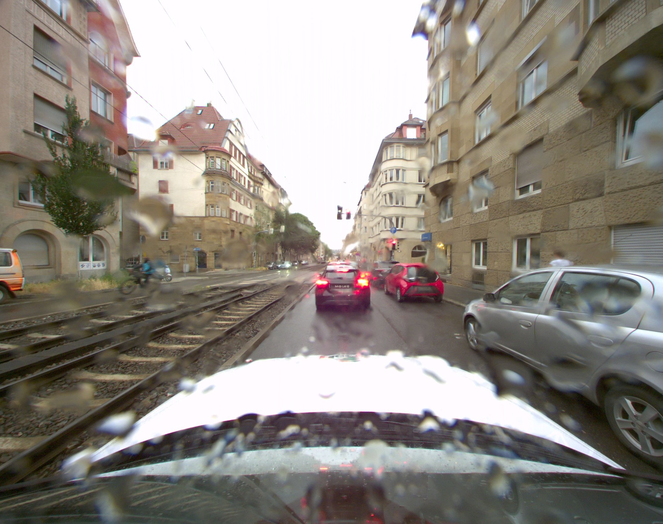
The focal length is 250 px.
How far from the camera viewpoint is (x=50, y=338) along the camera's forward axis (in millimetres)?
5343

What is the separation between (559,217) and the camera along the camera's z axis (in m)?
7.57

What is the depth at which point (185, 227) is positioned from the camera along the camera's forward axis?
34.5 m

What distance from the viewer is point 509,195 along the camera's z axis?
980cm

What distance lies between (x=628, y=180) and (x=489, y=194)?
5399 mm

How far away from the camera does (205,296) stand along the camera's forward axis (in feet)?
38.8

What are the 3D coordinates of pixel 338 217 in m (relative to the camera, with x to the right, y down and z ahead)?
(0.22, -3.78, 21.93)

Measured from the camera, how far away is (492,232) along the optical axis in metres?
10.9

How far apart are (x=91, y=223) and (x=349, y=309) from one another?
1358 cm

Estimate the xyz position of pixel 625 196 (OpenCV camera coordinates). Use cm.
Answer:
(681, -148, 584)

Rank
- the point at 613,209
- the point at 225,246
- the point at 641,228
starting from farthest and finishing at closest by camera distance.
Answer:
the point at 225,246, the point at 613,209, the point at 641,228

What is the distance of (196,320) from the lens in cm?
678

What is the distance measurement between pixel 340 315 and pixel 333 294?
66 cm

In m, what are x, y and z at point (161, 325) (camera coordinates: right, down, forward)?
(-4.37, 1.60, 6.19)

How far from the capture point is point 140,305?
28.4 ft

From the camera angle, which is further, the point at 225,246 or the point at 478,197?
the point at 225,246

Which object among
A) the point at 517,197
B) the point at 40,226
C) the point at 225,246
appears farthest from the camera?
the point at 225,246

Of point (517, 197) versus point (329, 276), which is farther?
point (517, 197)

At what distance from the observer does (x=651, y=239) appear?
5467mm

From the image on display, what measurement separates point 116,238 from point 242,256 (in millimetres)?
24550

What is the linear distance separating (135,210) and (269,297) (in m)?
38.7

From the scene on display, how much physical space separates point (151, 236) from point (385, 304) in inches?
1492
